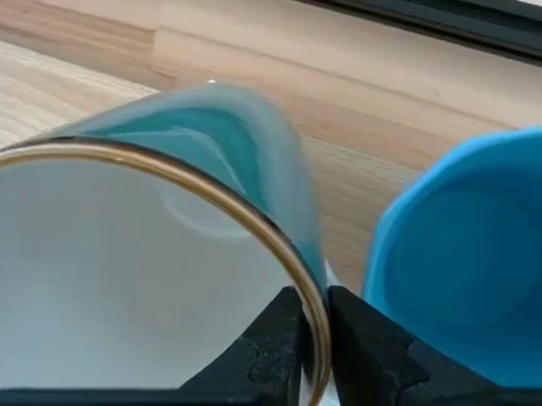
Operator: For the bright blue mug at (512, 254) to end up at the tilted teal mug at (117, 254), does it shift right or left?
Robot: left
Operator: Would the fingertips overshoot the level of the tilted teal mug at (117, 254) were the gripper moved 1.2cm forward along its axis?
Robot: no
